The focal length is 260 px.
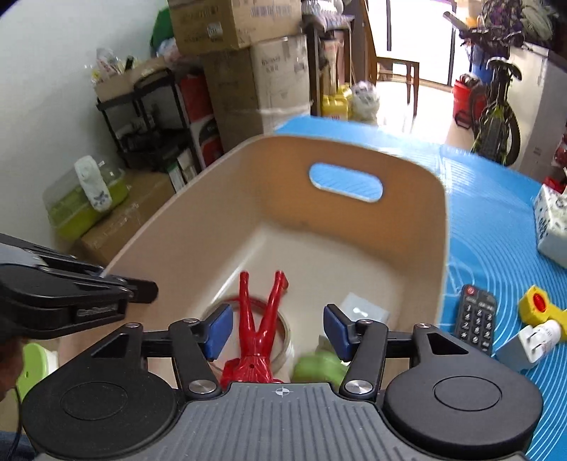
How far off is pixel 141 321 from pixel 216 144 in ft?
3.460

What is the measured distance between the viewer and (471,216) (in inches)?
12.43

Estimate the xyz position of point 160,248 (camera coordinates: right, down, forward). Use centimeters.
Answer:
(-10.0, -0.1, 20.0)

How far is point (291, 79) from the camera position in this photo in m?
0.912

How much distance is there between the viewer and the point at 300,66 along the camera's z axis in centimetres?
92.5

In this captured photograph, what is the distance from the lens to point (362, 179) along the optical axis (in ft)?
1.272

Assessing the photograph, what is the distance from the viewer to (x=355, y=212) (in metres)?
0.277

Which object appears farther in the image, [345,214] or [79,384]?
[345,214]

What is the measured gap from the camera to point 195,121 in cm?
94.8

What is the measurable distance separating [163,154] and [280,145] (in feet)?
2.717

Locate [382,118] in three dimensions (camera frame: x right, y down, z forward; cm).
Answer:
(68.1, -90.4, 158.0)

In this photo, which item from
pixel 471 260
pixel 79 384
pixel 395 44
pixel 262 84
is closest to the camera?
pixel 79 384

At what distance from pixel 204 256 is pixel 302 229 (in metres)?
0.125

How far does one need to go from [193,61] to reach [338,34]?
1055 millimetres

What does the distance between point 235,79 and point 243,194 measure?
2.486 feet

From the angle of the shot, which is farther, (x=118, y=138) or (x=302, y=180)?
(x=118, y=138)

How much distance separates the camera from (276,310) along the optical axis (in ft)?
0.760

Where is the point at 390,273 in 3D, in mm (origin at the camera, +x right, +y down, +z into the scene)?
(114, 25, 266)

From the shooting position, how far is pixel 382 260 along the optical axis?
27.8 cm

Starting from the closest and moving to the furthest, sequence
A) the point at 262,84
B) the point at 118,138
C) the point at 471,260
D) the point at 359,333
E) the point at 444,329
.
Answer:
the point at 359,333, the point at 444,329, the point at 471,260, the point at 262,84, the point at 118,138

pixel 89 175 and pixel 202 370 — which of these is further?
pixel 89 175

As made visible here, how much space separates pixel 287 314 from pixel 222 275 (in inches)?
3.28

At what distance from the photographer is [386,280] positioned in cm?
26.3
